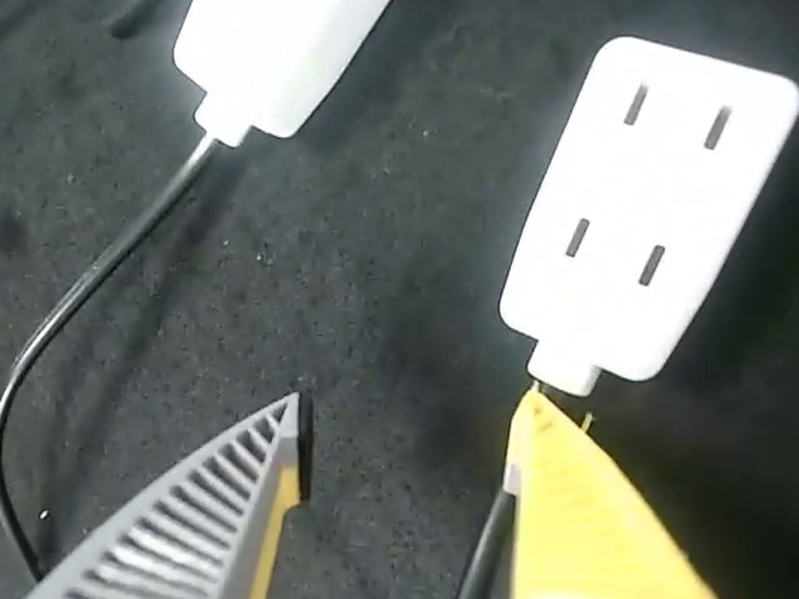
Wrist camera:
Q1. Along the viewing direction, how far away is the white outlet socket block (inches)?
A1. 4.1

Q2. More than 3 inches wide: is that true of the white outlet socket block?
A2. No

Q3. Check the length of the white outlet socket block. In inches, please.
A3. 2.2

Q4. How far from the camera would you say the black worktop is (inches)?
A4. 5.7

